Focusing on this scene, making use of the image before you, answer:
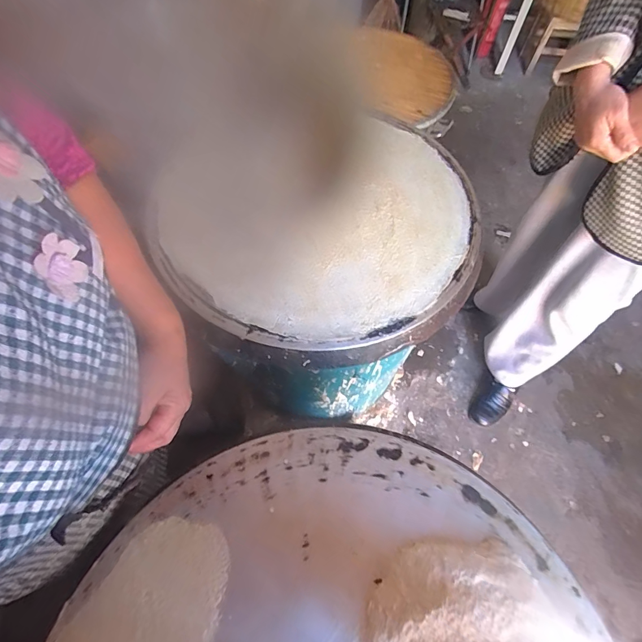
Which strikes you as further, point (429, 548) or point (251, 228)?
point (251, 228)

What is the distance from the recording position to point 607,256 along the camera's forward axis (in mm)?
770

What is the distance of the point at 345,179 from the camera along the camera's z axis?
2.466 feet

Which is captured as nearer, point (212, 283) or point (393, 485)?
point (393, 485)

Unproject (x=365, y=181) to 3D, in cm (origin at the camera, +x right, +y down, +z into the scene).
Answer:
(9.0, -27.9, 74.7)

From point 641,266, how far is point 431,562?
70.9cm

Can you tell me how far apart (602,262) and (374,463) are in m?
0.681

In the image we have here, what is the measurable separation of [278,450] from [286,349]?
0.156m

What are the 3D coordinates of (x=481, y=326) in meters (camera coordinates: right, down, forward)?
(0.604, 0.020, 1.408)

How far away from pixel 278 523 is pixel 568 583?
1.137 ft

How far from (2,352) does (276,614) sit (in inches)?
15.63

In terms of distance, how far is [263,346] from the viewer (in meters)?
0.591

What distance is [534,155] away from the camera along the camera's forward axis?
800 mm

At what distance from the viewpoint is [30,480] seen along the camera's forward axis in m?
0.198

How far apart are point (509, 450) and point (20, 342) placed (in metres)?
1.364

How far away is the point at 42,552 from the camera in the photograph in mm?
360

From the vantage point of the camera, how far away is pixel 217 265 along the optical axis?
659mm

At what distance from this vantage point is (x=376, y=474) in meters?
0.483

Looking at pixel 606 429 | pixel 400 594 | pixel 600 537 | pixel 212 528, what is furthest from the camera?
pixel 606 429

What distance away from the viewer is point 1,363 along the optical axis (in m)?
0.175

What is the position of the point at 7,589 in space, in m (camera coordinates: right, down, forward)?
(-0.303, 0.259, 0.361)

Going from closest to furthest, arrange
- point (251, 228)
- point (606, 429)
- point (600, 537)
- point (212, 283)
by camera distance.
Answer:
point (212, 283)
point (251, 228)
point (600, 537)
point (606, 429)

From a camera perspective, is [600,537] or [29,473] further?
[600,537]
